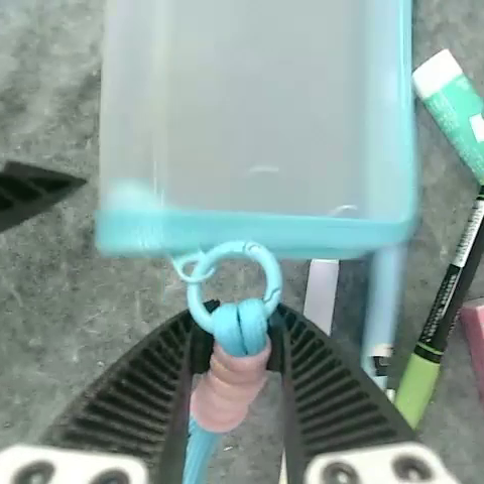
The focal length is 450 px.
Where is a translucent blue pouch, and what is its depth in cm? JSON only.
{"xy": [253, 112], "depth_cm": 19.6}
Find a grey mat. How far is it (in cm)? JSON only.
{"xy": [0, 82], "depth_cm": 18.9}
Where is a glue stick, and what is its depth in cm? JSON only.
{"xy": [474, 125], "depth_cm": 18.9}
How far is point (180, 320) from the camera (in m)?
0.120
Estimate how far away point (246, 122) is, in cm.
19.4
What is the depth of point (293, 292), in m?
0.196
